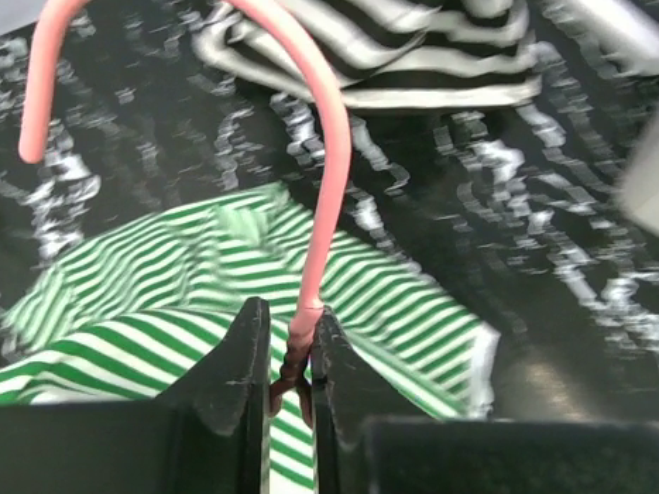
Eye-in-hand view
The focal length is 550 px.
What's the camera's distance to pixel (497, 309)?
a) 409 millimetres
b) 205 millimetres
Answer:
a
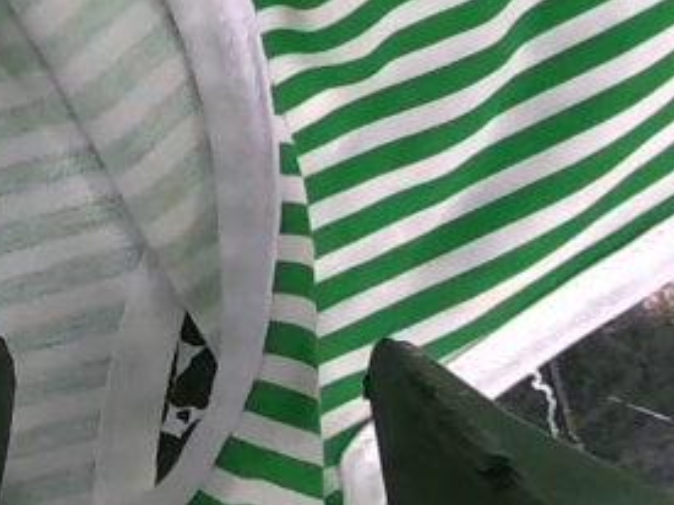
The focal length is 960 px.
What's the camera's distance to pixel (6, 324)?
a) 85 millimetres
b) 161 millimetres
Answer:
b
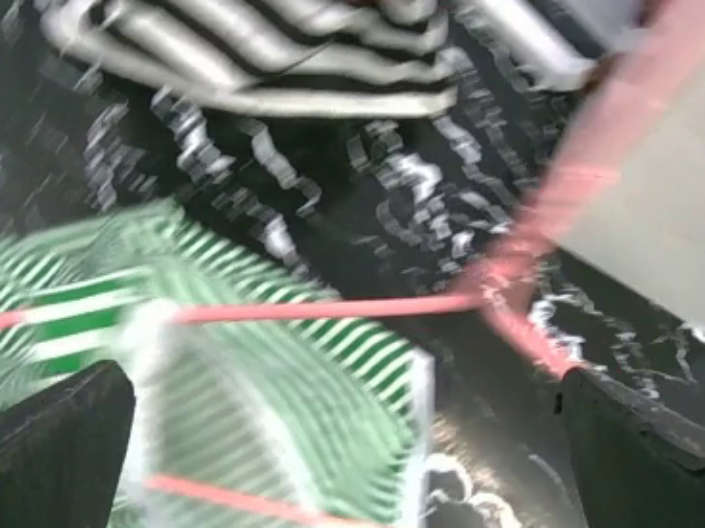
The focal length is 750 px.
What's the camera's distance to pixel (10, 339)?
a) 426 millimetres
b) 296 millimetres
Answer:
a
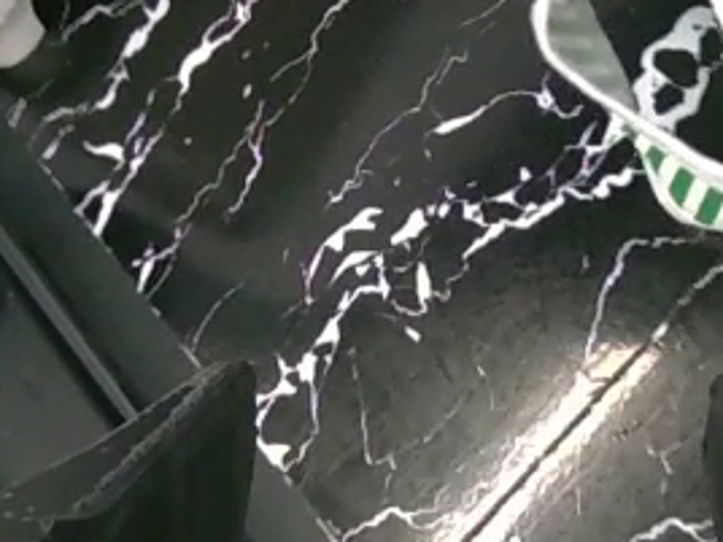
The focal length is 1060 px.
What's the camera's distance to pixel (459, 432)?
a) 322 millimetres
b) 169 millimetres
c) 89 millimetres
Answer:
a
